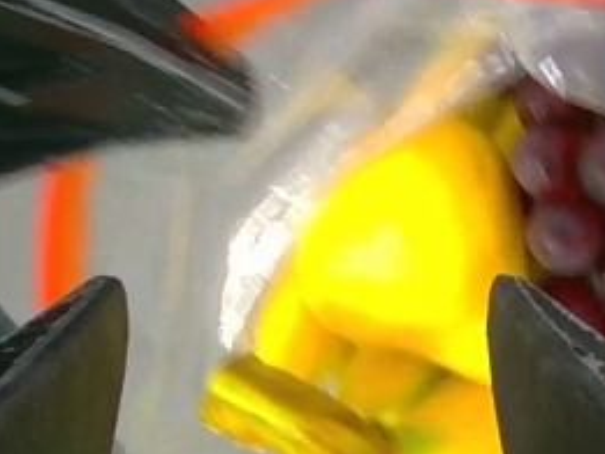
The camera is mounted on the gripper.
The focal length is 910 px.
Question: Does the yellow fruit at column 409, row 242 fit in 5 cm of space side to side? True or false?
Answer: false

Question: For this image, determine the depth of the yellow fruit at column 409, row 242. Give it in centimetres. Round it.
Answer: 27

